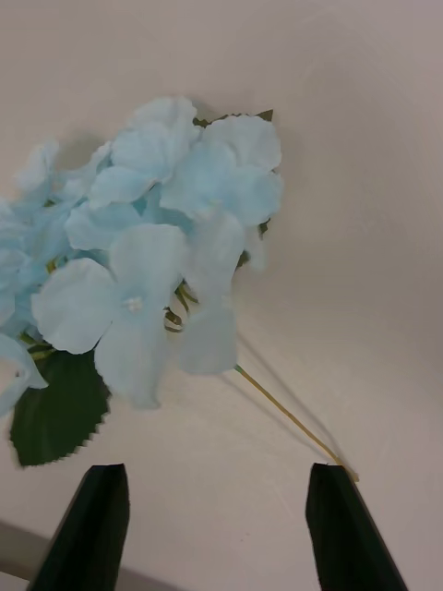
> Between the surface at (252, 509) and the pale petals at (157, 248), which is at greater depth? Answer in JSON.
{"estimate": "surface at (252, 509)"}
